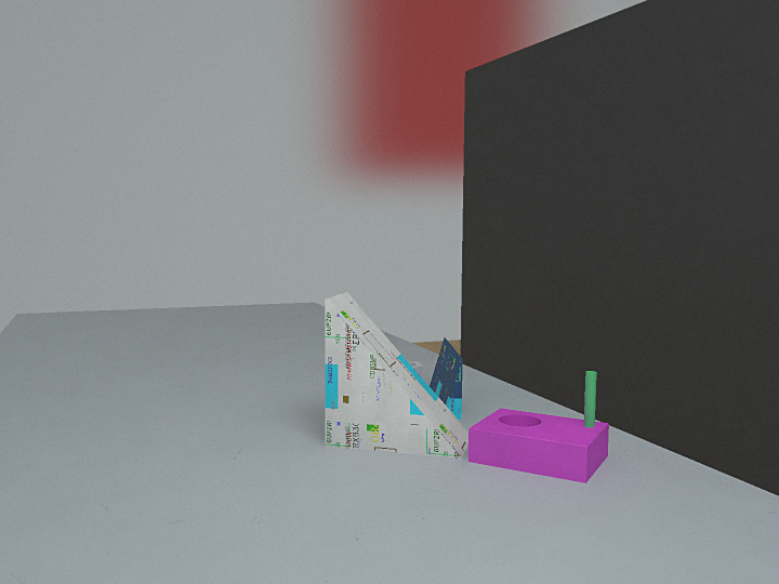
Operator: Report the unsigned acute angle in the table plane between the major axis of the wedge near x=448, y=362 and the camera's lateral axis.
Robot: 86 deg.
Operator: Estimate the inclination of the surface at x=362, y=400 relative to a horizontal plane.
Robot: 90 deg.
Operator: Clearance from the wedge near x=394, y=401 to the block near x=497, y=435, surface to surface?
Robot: 0.7 centimetres.
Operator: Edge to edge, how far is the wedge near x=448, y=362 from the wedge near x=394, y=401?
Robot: 4.0 centimetres.
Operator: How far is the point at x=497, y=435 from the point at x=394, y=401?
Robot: 7.8 centimetres.
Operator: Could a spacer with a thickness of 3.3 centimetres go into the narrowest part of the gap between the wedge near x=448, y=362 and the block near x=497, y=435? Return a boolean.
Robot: True
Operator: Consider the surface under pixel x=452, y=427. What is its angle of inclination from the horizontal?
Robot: 47 deg.
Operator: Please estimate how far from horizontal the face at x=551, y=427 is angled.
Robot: 0 deg.
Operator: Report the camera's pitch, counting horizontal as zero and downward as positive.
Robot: 6 deg.
